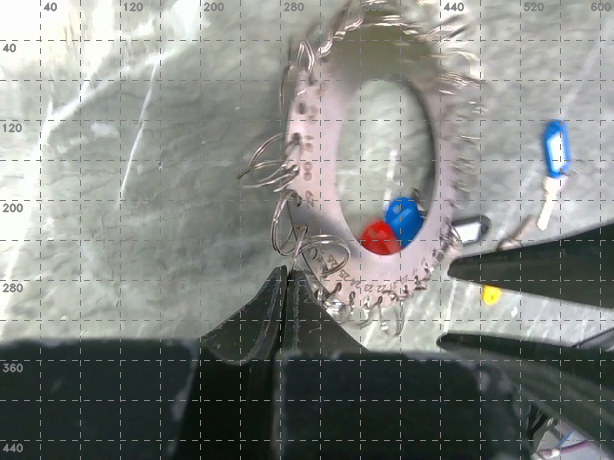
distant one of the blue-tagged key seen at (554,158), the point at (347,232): blue-tagged key seen at (554,158)
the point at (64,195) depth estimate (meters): 0.142
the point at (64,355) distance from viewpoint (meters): 0.034
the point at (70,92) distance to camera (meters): 0.132
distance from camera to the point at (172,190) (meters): 0.160
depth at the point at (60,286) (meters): 0.152
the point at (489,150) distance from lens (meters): 0.249
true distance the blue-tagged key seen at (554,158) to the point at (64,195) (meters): 0.315
